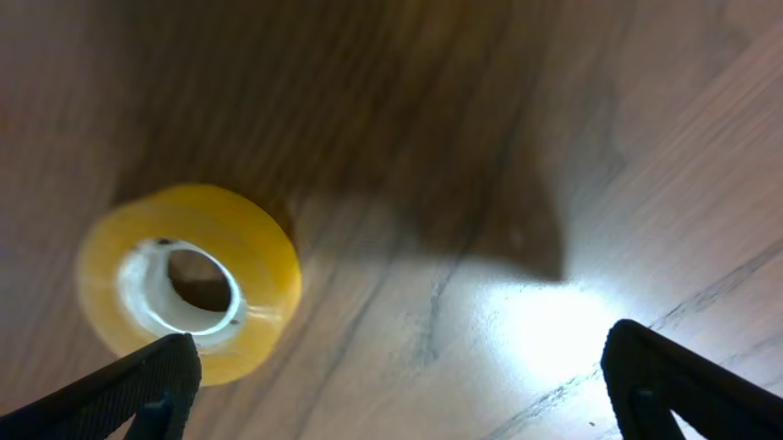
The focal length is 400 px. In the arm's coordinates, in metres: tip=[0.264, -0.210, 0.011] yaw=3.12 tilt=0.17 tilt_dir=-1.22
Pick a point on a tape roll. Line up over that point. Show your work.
Tape roll: at (197, 219)
Going straight down, the gripper lands at: (392, 312)
Offset right in the image ≈ -0.048 m
Offset up in the image ≈ 0.032 m
Image right, in the arm's axes = (cos(yaw), sin(yaw)) = (cos(3.12), sin(3.12)) = (-1.000, 0.022)
Image up, in the arm's axes = (-sin(yaw), cos(yaw)) = (-0.022, -1.000)
Move = offset right * image right + offset up * image up = -0.048 * (-1.000, 0.022) + 0.032 * (-0.022, -1.000) = (0.047, -0.033) m
New position = tip + move = (0.264, -0.210) + (0.047, -0.033) = (0.311, -0.243) m
Distance to move = sqrt(0.047^2 + (-0.033)^2) = 0.057 m
Lined up before the move (within 0.02 m)? 0.057 >= 0.02, so no
